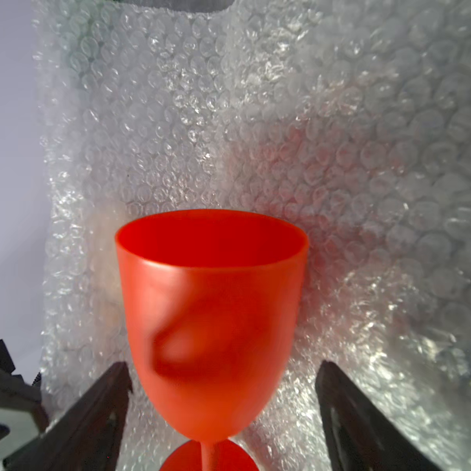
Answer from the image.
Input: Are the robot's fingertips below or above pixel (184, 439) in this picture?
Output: above
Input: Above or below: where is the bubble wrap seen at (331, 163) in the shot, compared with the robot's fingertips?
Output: above
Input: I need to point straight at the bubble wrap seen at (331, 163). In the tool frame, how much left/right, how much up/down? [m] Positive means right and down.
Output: 0.047, -0.060
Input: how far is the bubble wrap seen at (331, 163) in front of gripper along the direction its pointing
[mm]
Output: 53
